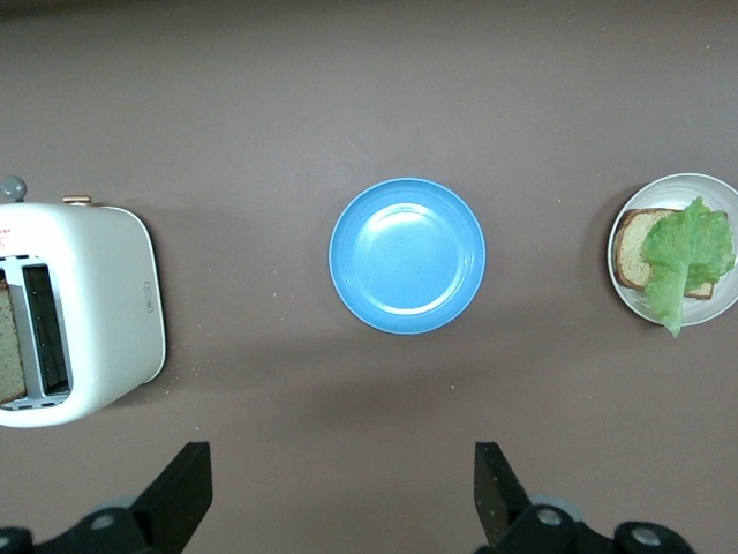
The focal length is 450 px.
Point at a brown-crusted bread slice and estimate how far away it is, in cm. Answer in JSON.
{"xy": [637, 222], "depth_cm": 57.1}
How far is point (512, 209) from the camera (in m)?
0.588
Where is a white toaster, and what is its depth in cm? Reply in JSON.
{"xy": [77, 264], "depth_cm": 42.9}
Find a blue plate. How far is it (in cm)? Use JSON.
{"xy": [406, 256], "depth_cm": 58.3}
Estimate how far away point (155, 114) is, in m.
0.567
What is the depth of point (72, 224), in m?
0.435
